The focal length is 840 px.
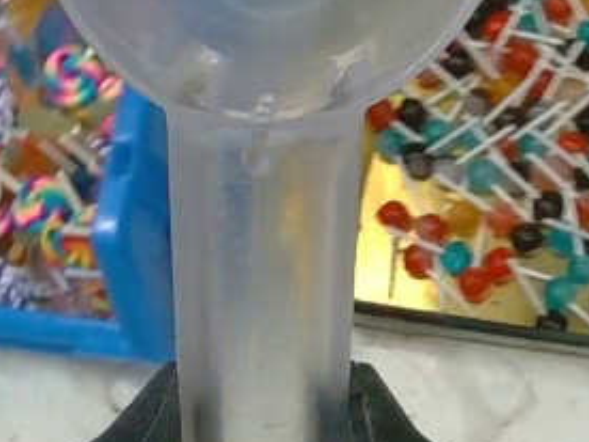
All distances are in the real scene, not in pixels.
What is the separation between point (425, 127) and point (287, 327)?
0.913 feet

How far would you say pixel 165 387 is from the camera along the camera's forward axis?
12.8cm

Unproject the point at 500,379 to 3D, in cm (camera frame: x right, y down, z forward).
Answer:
(8.9, 6.8, 35.6)

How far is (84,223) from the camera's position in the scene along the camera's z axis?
1.209 feet

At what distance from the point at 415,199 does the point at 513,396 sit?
97 mm

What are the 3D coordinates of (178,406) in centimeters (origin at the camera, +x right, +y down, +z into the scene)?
(-1.7, 2.7, 12.1)

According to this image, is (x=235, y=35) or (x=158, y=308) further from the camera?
(x=158, y=308)

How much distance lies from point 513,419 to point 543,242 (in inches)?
3.01

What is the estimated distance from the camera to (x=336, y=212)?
0.361 feet

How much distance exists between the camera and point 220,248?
11.0 cm

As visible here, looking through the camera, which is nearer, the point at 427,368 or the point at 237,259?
the point at 237,259

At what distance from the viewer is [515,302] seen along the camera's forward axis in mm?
354

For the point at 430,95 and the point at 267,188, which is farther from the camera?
the point at 430,95

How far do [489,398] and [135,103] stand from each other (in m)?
0.190

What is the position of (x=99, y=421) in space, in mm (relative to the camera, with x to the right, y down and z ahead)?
(-93, 95, 393)

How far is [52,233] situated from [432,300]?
16.8 cm

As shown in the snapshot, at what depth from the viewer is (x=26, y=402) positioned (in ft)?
1.328

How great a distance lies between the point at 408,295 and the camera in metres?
0.368

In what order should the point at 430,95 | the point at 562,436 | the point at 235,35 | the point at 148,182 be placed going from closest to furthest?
the point at 235,35 → the point at 148,182 → the point at 562,436 → the point at 430,95

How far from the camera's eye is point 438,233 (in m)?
0.366

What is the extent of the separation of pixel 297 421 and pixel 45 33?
0.308 metres

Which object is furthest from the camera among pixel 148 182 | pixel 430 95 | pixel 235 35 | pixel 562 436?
pixel 430 95

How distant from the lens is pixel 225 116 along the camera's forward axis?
10.2 centimetres
